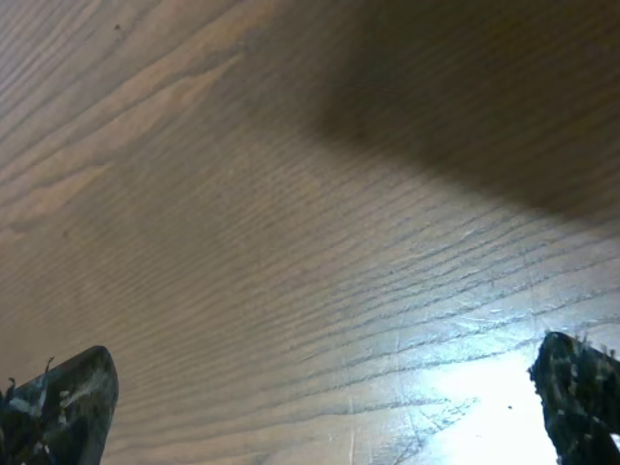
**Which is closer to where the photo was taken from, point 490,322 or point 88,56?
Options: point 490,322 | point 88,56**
point 490,322

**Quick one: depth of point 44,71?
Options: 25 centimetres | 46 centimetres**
25 centimetres

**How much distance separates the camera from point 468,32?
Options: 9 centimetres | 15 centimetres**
15 centimetres

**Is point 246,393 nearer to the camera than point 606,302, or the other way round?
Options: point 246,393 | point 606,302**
point 606,302

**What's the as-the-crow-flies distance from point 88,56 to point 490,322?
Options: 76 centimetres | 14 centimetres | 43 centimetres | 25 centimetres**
25 centimetres

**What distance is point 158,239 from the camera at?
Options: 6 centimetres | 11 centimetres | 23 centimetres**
23 centimetres

